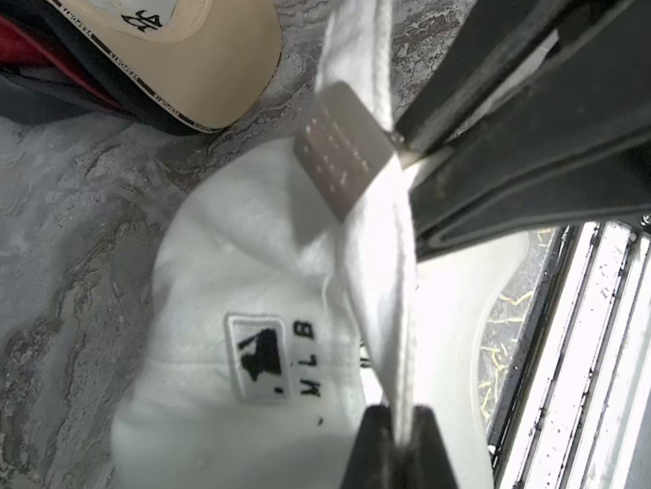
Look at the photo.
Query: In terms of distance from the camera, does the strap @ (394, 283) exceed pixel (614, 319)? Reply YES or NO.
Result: NO
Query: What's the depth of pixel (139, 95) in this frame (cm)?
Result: Around 38.9 centimeters
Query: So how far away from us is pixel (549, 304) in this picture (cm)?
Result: Around 37.6 centimeters
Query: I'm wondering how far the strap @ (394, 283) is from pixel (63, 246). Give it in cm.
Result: Around 43.5 centimeters
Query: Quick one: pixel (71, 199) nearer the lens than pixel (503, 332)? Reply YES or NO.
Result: NO
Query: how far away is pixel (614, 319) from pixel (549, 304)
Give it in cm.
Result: Around 5.4 centimeters
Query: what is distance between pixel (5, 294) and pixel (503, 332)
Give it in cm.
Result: Around 43.0 centimeters
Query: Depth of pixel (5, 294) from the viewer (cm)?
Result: Around 46.3 centimeters
